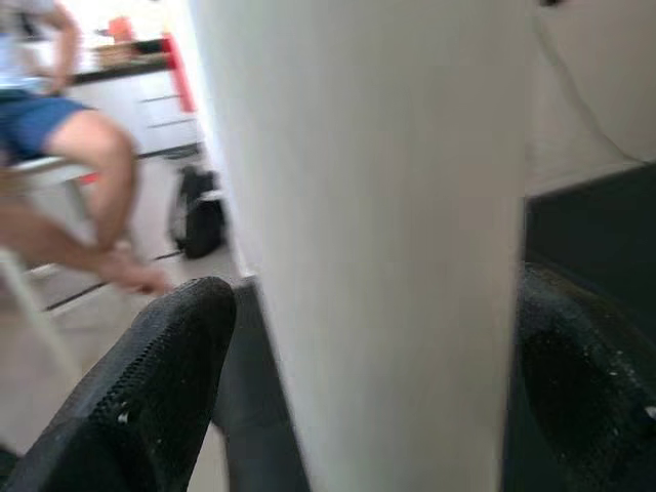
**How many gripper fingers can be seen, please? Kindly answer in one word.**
Two

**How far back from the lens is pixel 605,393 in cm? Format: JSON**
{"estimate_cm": 6}

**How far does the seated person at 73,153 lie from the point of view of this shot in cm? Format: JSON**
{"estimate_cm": 97}

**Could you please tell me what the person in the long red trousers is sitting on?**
The person is wearing blue shorts, not long red trousers, and is on a whitish seat.

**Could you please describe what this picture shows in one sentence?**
A large, pale, blurry object fills the middle of the view between two dark gripper fingers, with a barefoot person sitting on the left and a dark bag on the floor behind.

